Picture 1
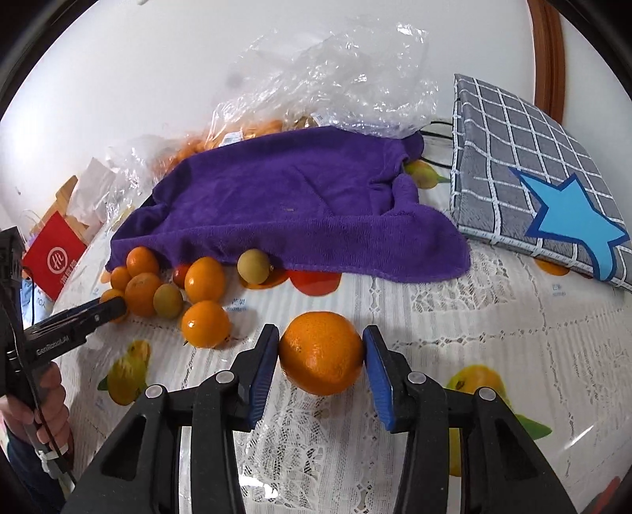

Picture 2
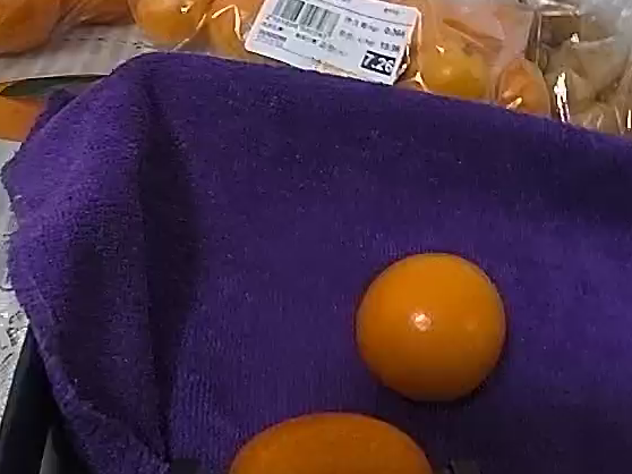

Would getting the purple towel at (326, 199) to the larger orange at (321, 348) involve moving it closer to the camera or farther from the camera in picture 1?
closer
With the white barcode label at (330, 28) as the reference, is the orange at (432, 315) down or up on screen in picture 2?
down
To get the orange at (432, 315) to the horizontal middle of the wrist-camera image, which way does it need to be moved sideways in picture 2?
left
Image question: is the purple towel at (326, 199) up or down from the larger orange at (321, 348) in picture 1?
up
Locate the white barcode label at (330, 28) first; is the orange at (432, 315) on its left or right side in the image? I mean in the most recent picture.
right
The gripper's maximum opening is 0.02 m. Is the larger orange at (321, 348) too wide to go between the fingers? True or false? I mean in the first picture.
True.
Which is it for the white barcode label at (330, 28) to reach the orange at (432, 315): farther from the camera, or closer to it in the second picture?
closer
